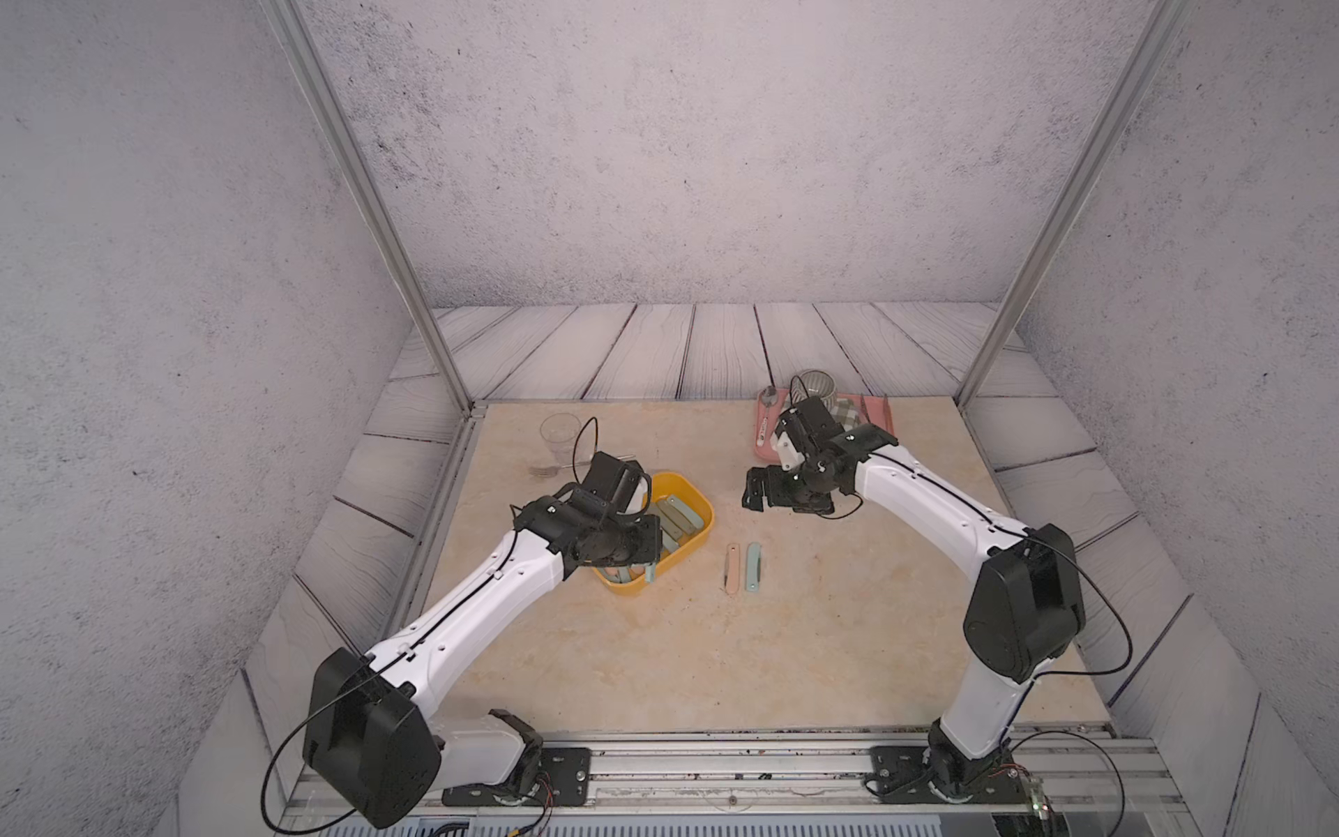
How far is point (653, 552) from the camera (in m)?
0.70
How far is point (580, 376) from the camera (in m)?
1.23
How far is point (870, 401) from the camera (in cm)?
121.2
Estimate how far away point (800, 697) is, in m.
0.82
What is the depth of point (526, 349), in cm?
116.6
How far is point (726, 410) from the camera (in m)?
1.23
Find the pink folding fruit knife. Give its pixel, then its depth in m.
(731, 573), 0.951 m
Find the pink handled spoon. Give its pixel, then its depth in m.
(768, 394), 1.231 m
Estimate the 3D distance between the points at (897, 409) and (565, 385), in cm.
77.6
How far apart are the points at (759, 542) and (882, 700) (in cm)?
32.2
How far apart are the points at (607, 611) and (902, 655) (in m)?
0.50
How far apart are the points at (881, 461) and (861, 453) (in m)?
0.03
